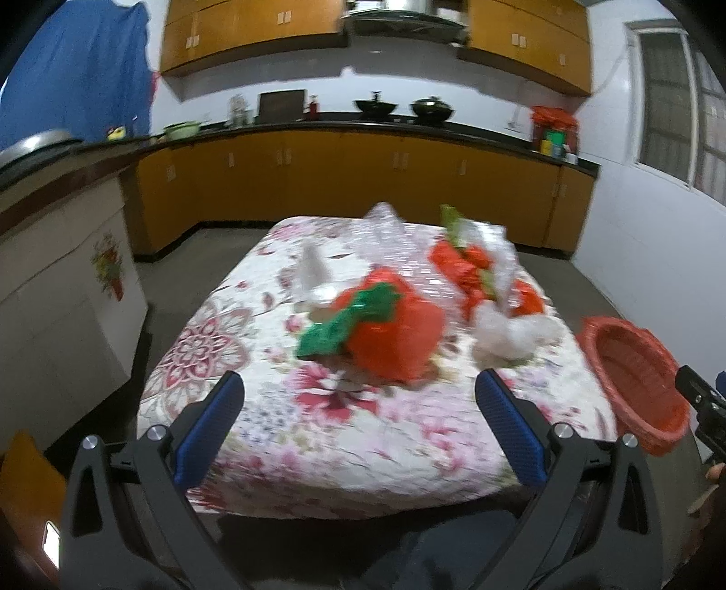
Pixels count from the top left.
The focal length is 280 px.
(1) 0.5 m — is the floral cloth at [399, 427] closer than that to the camera? Format: JSON
Solution: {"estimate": true}
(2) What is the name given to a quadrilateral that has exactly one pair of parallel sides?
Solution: Such a quadrilateral is called a trapezoid, or a trapezium in British usage.
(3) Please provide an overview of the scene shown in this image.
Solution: The image shows a kitchen with wooden cabinets along the back wall and a table with a patterned covering in the centre. Several plastic bags in various colours are gathered on the table, and a reddish basket stands on the floor to the right. The dark jaws of a gripper extend into view from the bottom of the frame.
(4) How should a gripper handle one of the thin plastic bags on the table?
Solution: It should grasp the gathered upper part of the bag gently and lift slowly so that the thin plastic does not tear.
(5) Report the depth value at point [221, 290]. (in m) Format: JSON
Solution: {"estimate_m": 0.39}
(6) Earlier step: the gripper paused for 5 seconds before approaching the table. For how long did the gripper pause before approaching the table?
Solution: 5 seconds.
(7) For this image, determine the depth of point [225, 181]. (in m) Format: JSON
Solution: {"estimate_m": 1.71}
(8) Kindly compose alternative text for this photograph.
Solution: A gripper faces a kitchen table on which a collection of colourful plastic bags has been placed.
